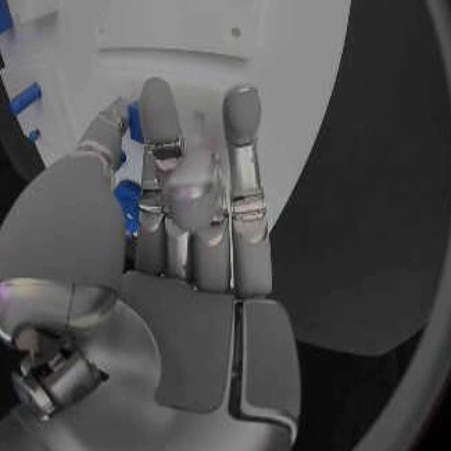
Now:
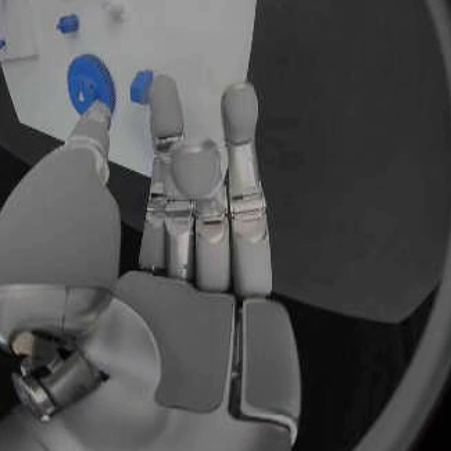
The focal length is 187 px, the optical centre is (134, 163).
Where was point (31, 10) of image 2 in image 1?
[69, 119]
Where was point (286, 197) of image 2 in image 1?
[285, 289]
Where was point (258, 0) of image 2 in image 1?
[290, 197]
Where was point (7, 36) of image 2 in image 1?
[42, 129]
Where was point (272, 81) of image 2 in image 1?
[286, 239]
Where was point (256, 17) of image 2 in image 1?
[284, 206]
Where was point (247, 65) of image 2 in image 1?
[270, 230]
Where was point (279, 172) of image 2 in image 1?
[281, 278]
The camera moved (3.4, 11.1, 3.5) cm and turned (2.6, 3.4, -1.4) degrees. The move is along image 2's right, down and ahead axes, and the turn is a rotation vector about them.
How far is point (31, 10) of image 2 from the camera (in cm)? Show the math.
Match in image 1: (69, 119)
Lens distortion: too large to triangulate
Depth by eye ≈ 17.3 cm
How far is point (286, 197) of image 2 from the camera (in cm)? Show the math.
Match in image 1: (285, 289)
Lens distortion: too large to triangulate
Depth by eye ≈ 13.5 cm
